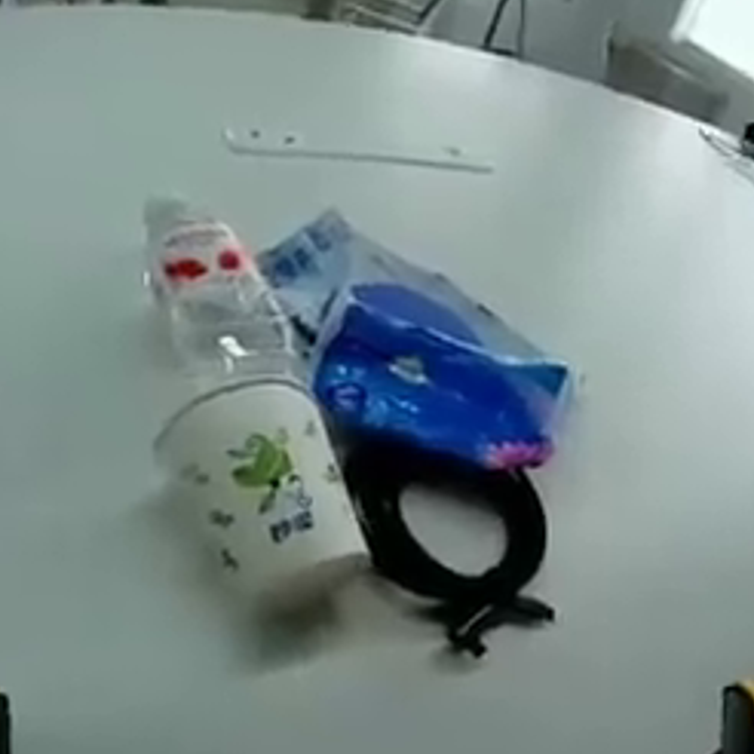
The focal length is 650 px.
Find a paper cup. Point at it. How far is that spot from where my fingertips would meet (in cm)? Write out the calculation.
Where the fingertips would meet: pixel (356, 661), depth ≈ 12.4 cm
Paper cup: pixel (249, 461), depth ≈ 23.7 cm
Ahead = object depth − fingertip depth = 23.7 − 12.4 = 11.3 cm
Right of the fingertips ≈ -4.2 cm
Down from the fingertips ≈ -3.2 cm
Distance = √(ahead² + right² + down²) = √(11.3² + (-4.2)² + (-3.2)²) = 12.5 cm
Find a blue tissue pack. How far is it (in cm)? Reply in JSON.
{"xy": [415, 363], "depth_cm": 34.5}
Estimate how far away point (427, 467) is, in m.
0.331
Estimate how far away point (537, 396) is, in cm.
33.6
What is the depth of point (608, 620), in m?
0.300
